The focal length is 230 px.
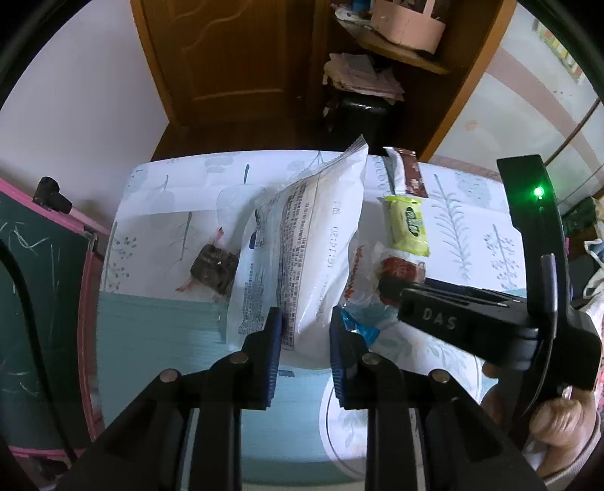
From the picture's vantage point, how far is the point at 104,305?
19.7 cm

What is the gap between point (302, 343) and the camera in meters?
0.105

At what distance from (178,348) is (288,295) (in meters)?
0.157

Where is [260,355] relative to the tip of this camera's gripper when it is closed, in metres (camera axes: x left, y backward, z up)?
(0.015, 0.049, -0.003)

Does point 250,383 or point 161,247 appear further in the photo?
point 161,247

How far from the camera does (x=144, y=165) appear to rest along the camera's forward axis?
0.266 meters

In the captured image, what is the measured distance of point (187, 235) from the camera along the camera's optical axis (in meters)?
0.232

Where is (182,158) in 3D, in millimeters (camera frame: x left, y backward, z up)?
(164, -272, 136)

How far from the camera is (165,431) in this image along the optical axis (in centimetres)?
4.2

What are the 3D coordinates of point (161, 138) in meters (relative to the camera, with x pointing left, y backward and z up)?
(0.806, -1.043, 0.681)

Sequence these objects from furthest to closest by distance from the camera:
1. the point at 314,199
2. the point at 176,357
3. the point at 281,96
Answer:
the point at 281,96 → the point at 176,357 → the point at 314,199

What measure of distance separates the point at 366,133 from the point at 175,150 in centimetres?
100.1

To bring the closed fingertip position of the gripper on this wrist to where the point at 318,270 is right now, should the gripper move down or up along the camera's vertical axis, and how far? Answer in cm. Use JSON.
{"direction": "up", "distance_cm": 2.8}

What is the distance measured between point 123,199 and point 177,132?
3.964ft

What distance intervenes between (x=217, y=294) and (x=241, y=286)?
0.046 meters

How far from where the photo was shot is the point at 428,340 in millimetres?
207

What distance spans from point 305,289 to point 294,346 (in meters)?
0.028

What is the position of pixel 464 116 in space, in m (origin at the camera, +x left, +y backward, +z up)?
(-0.533, -0.509, 0.456)

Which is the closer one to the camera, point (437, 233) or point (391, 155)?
point (437, 233)

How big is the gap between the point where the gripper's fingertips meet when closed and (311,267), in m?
0.037

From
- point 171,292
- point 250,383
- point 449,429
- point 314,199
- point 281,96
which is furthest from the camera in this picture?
point 281,96

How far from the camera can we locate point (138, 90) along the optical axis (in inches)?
27.47

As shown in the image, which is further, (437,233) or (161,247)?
(437,233)

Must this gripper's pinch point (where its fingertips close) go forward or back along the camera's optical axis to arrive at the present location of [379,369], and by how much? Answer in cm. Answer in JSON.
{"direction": "back", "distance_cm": 6.2}

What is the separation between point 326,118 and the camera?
96.7cm

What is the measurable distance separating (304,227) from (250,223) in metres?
0.134

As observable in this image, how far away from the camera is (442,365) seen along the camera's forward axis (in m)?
0.197
